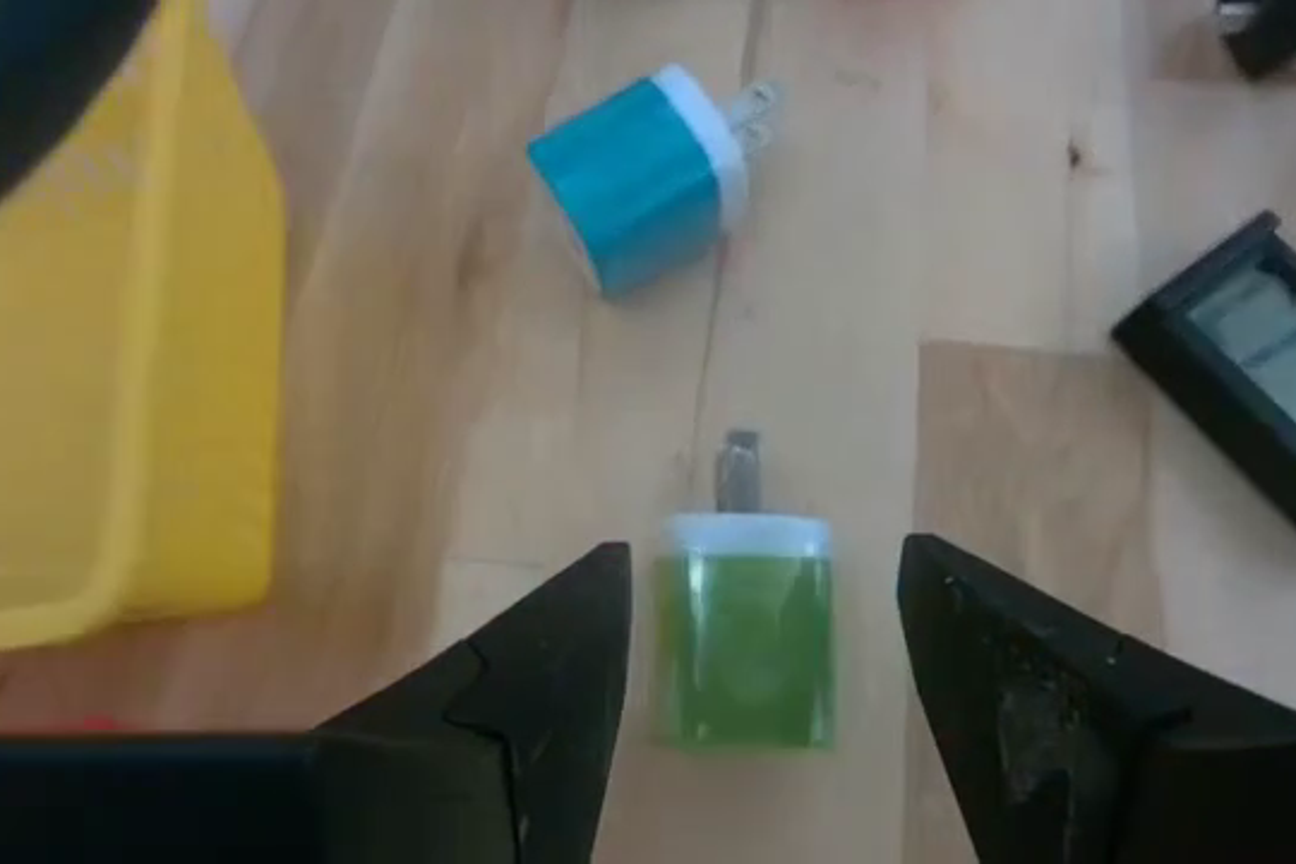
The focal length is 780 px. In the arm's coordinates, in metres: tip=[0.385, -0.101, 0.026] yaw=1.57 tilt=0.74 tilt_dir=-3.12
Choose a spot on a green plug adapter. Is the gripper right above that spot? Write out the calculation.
Green plug adapter: at (747, 630)
Going straight down, the gripper lands at: (773, 581)
Gap right in the image ~ -0.004 m
Gap up in the image ~ -0.007 m
Image right, in the arm's axes = (cos(yaw), sin(yaw)) = (cos(1.57), sin(1.57)) = (0.001, 1.000)
Image up, in the arm's axes = (-sin(yaw), cos(yaw)) = (-1.000, 0.001)
Move = gap right * image right + gap up * image up = -0.004 * (0.001, 1.000) + (-0.007) * (-1.000, 0.001) = (0.007, -0.004) m
Target = tip + move = (0.385, -0.101) + (0.007, -0.004) = (0.392, -0.105) m
Distance to move = sqrt(0.007**2 + (-0.004)**2) = 0.008 m
Lined up (within 0.02 m)? 0.008 < 0.02, so yes
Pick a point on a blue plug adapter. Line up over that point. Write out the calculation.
Blue plug adapter: at (642, 176)
Going straight down, the gripper lands at: (773, 581)
Gap right in the image ~ -0.021 m
Gap up in the image ~ 0.073 m
Image right, in the arm's axes = (cos(yaw), sin(yaw)) = (cos(1.57), sin(1.57)) = (0.001, 1.000)
Image up, in the arm's axes = (-sin(yaw), cos(yaw)) = (-1.000, 0.001)
Move = gap right * image right + gap up * image up = -0.021 * (0.001, 1.000) + 0.073 * (-1.000, 0.001) = (-0.073, -0.021) m
Target = tip + move = (0.385, -0.101) + (-0.073, -0.021) = (0.312, -0.122) m
Distance to move = sqrt((-0.073)**2 + (-0.021)**2) = 0.076 m
Already lined up (within 0.02 m)? 0.076 >= 0.02, so no
